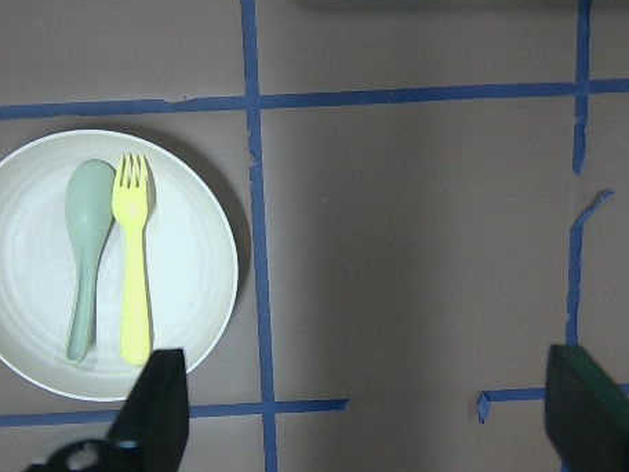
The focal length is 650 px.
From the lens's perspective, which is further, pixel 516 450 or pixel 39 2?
pixel 516 450

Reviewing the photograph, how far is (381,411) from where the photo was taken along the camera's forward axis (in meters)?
0.518

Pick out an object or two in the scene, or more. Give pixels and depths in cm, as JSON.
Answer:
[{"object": "grey-green spoon", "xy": [84, 257], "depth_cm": 48.0}, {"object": "yellow fork", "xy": [135, 283], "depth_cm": 48.4}]

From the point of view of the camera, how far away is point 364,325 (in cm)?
50.3

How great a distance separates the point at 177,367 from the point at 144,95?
361 millimetres

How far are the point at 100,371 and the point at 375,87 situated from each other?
0.304 meters

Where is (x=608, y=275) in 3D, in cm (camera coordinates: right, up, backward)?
(22.7, -3.0, -49.8)

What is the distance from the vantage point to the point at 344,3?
1.477 feet

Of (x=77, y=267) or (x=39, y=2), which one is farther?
(x=77, y=267)

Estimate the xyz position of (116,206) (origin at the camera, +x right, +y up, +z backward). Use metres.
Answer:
(-0.143, 0.022, -0.467)

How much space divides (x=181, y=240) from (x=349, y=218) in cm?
12.7

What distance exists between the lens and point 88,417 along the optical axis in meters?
0.518

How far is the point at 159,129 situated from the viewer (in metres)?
0.469

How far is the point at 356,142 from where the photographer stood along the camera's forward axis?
472 millimetres

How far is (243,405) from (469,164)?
256mm

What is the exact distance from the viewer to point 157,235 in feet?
1.587

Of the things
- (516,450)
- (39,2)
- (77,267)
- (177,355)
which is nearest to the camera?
(177,355)

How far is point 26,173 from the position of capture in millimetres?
463
